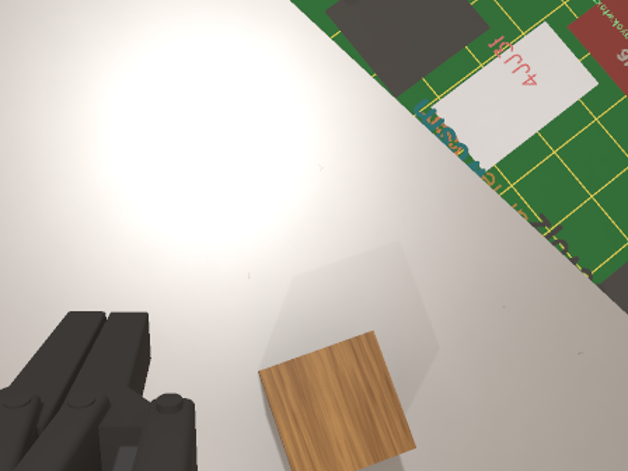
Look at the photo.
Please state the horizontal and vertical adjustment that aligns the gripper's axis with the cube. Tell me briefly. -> Approximately 6.1 centimetres to the right and 7.7 centimetres down.
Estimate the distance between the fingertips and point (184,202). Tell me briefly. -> The fingertips are 18.0 centimetres from point (184,202).
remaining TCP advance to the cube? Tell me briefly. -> It's 9.5 centimetres.
